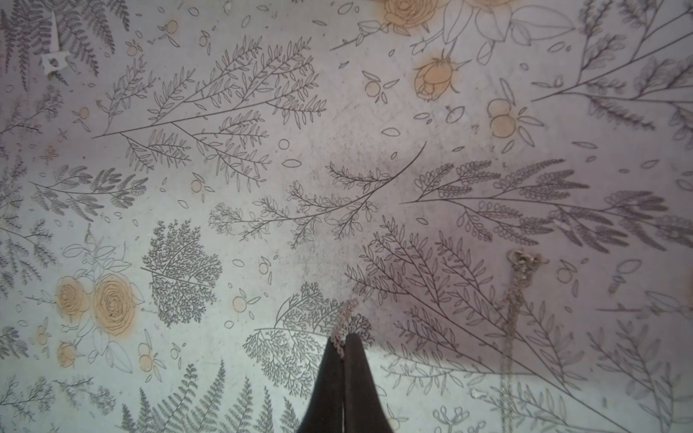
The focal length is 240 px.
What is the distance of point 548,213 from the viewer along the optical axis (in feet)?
0.341

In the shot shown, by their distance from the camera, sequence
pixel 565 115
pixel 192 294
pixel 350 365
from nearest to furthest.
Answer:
pixel 350 365 < pixel 565 115 < pixel 192 294

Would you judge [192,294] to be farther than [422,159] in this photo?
Yes

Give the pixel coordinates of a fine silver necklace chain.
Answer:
(347,313)

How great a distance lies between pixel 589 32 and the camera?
100 millimetres

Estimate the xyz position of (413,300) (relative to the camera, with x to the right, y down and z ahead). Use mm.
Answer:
(34, 40, 116)

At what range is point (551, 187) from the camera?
104mm

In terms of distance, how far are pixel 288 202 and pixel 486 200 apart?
9.5 centimetres

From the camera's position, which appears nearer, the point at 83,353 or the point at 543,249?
the point at 543,249

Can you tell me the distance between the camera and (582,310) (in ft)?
0.336

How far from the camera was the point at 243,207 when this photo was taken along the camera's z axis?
13.3 centimetres

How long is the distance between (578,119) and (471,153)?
1.69 inches

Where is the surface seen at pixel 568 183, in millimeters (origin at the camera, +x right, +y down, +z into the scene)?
(97, -11, 102)

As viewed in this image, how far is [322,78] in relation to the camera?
12.3 centimetres

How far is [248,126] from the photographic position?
13.1 cm

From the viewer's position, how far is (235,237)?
0.442 feet

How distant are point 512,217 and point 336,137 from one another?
0.088 metres

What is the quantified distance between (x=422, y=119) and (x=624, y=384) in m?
0.134
